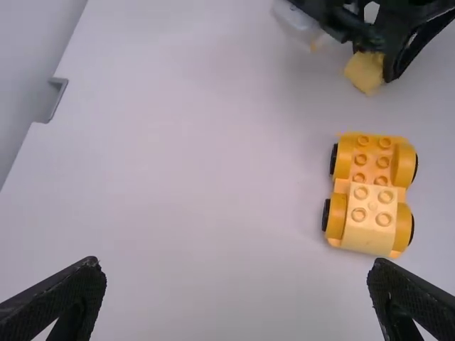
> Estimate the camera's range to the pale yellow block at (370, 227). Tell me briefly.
Measured from the camera, the pale yellow block at (370, 227) is 19.1 centimetres away.
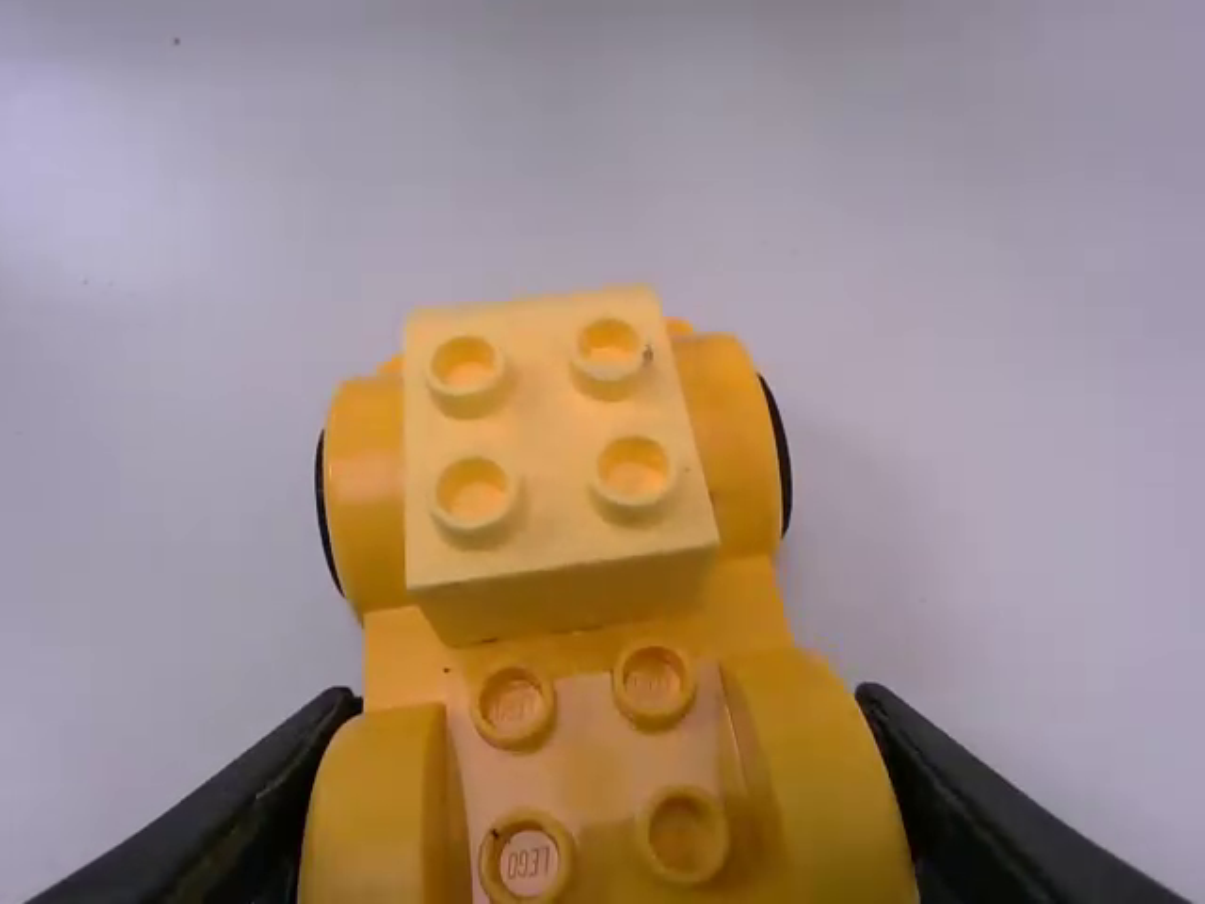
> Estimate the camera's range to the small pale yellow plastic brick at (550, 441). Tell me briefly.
Measured from the camera, the small pale yellow plastic brick at (550, 441) is 8.1 centimetres away.
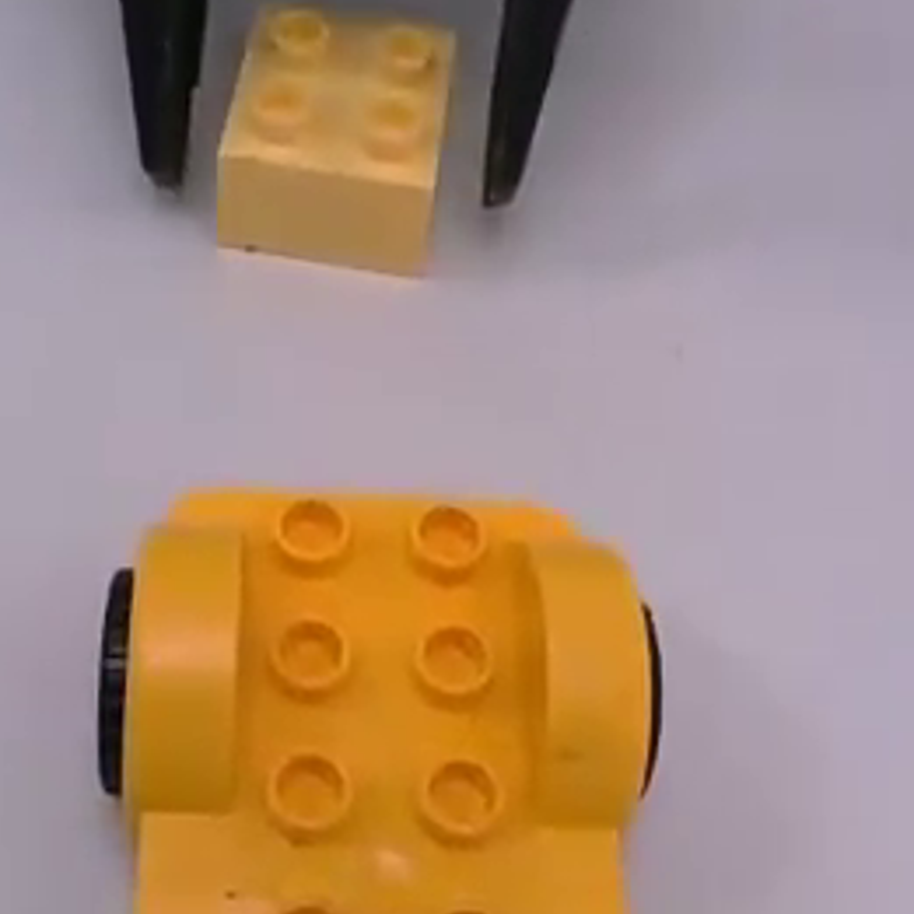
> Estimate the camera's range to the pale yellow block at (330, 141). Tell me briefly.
Measured from the camera, the pale yellow block at (330, 141) is 20.2 centimetres away.
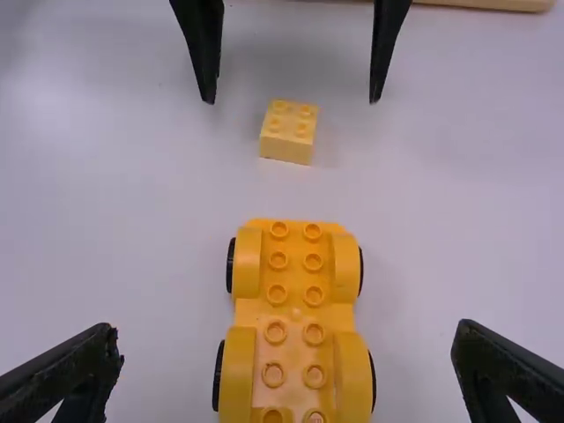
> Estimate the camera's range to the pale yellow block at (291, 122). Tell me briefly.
Measured from the camera, the pale yellow block at (291, 122) is 21.3 centimetres away.
